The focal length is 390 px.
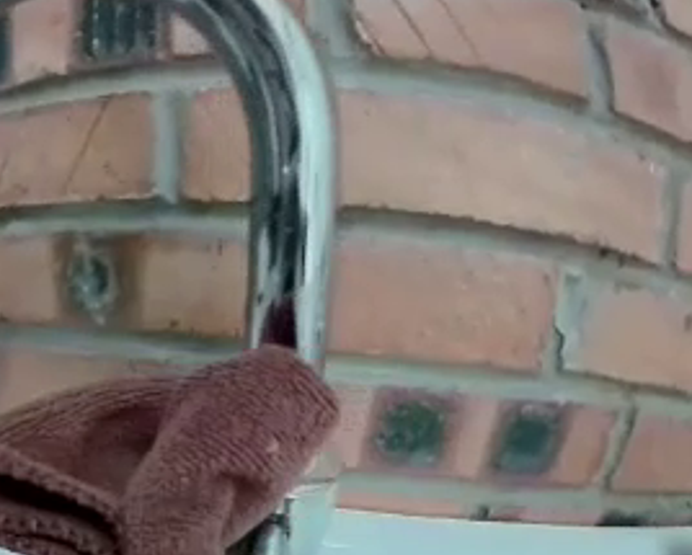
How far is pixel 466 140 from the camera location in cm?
18.2

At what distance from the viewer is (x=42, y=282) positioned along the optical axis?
0.505 feet

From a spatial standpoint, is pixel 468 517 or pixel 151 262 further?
pixel 468 517

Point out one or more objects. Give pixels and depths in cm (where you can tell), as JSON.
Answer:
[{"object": "reddish-brown cloth", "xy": [148, 476]}, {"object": "chrome arched faucet", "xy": [287, 117], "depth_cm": 9.3}]

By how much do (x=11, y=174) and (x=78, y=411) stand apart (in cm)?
15.0

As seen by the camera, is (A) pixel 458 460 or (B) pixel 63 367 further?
(A) pixel 458 460

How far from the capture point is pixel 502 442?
0.203m

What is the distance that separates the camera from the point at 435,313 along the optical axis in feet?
0.617

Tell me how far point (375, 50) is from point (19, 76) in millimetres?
162

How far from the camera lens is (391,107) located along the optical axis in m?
0.175

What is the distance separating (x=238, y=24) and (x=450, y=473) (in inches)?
8.23

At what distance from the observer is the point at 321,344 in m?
0.107

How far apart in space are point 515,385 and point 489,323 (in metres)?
0.035

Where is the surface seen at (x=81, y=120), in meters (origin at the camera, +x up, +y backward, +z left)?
(0.080, -0.151, 0.110)

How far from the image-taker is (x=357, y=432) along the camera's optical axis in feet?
0.621

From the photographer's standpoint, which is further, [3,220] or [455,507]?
[455,507]

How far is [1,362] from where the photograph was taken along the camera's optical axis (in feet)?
0.499

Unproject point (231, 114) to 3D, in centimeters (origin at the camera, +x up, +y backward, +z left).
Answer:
(7.0, -16.4, 4.3)
